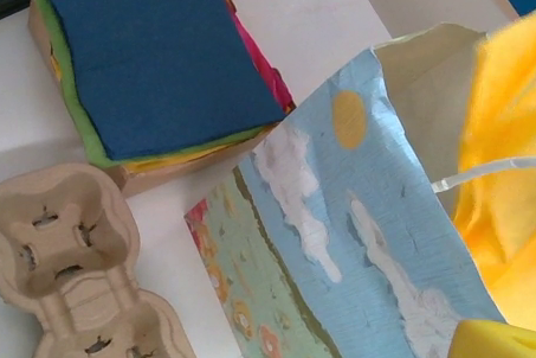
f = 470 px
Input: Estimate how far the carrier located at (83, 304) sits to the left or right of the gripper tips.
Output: left: 9.0 cm
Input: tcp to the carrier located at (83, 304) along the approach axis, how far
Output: 18.4 cm
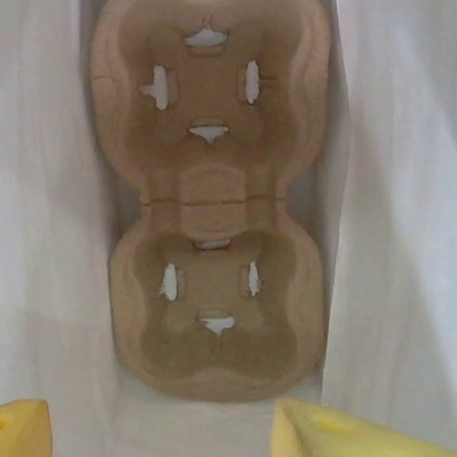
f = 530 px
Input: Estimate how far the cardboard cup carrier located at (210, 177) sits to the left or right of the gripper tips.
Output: right: 2.4 cm
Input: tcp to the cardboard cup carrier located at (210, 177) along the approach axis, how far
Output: 17.3 cm
